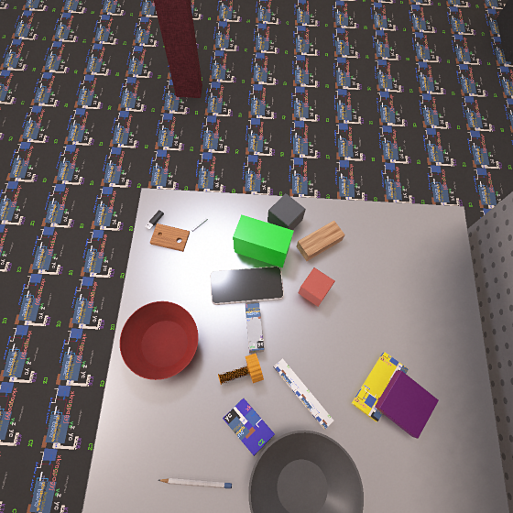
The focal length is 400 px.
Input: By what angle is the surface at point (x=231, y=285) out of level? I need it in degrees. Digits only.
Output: 0
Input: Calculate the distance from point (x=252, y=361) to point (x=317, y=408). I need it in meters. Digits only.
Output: 0.140
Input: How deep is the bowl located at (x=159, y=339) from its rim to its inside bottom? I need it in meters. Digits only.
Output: 0.048
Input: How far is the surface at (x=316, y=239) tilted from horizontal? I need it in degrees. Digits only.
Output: 0
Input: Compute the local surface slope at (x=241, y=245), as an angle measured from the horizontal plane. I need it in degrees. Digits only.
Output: 90
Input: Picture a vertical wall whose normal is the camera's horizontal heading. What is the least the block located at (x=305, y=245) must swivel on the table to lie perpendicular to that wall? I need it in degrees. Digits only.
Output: 56
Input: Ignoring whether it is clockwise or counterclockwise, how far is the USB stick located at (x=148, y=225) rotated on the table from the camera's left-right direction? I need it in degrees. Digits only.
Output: 55
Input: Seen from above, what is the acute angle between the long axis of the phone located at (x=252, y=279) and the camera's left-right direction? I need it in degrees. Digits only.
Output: 5
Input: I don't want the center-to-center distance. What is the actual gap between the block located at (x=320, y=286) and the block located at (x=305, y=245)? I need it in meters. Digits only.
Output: 0.029
